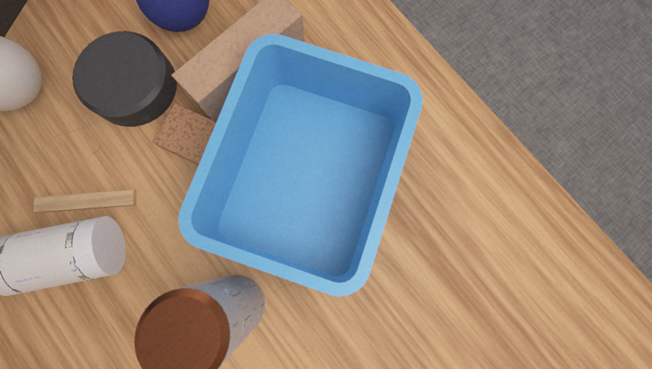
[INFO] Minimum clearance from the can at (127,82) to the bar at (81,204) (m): 0.062
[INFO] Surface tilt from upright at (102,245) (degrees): 0
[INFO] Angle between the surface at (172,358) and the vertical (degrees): 90
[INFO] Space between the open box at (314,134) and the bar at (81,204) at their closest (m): 0.074
